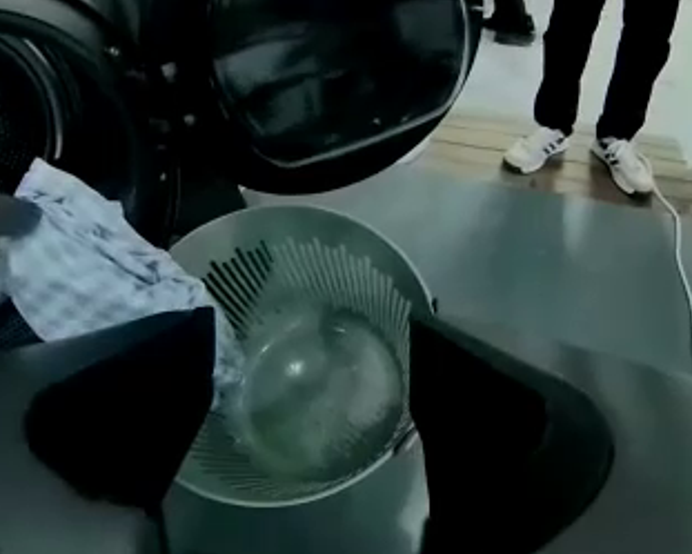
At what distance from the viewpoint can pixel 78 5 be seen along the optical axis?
20.2cm

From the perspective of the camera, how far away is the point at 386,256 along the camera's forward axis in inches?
15.74

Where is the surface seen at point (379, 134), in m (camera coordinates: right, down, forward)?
(0.047, -0.182, 0.411)

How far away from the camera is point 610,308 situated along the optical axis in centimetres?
57.1

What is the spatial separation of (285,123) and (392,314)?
293 millimetres

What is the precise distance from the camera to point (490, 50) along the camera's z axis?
5.573ft

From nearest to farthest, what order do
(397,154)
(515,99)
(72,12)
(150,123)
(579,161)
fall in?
(72,12) → (150,123) → (397,154) → (579,161) → (515,99)

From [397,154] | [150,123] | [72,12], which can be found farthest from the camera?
[397,154]

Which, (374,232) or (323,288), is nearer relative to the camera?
(374,232)

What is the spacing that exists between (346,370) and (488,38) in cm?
233.3

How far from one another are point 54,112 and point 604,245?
4.038ft

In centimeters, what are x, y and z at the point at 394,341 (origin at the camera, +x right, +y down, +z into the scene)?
(7.5, 10.0, 54.4)

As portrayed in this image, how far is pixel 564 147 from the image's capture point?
3.017ft

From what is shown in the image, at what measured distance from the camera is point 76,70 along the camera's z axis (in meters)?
0.25

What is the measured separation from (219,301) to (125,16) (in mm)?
424

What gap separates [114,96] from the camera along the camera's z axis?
29.8 cm

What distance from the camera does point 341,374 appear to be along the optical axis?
1.997ft

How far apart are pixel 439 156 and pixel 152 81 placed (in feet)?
2.95

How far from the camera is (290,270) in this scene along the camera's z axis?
54.2 centimetres

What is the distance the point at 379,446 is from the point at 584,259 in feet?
1.70

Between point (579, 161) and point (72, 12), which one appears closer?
point (72, 12)

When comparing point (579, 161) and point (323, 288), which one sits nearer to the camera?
point (323, 288)

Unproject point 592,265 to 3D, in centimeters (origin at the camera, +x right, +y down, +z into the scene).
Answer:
(49.4, 0.9, 62.4)
